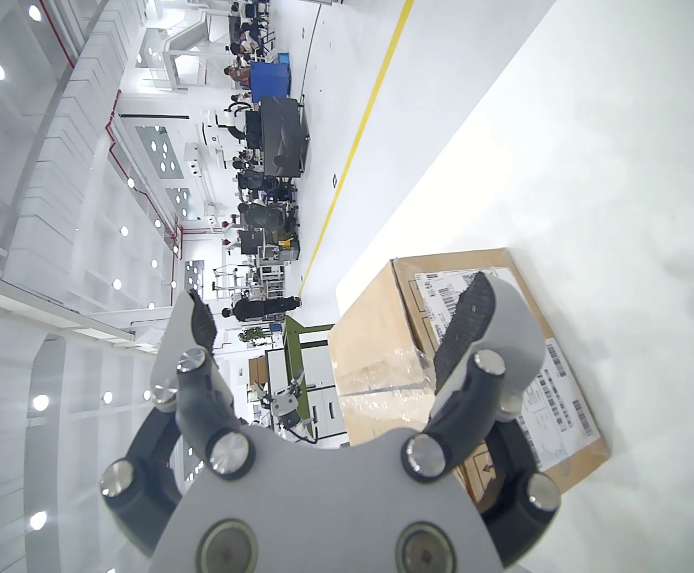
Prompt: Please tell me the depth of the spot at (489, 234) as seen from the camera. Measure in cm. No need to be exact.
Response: 33 cm

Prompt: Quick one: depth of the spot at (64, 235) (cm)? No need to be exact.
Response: 353 cm

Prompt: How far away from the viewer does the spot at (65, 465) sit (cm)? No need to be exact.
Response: 343 cm

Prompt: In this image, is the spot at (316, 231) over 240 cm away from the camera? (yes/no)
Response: Yes

